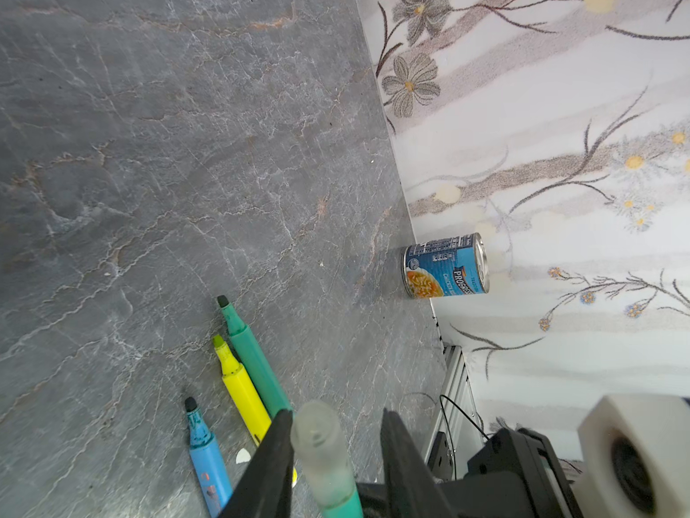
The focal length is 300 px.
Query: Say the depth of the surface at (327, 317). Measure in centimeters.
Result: 30.2 centimeters
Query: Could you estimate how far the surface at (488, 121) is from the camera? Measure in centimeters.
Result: 51.2 centimeters
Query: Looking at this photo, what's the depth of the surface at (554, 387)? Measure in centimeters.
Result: 60.4 centimeters
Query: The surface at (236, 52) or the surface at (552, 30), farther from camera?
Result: The surface at (552, 30)
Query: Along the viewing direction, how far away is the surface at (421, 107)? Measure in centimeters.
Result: 55.4 centimeters
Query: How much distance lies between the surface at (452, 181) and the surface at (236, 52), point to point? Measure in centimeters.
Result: 43.9 centimeters
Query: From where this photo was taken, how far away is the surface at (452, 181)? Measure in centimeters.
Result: 57.0 centimeters
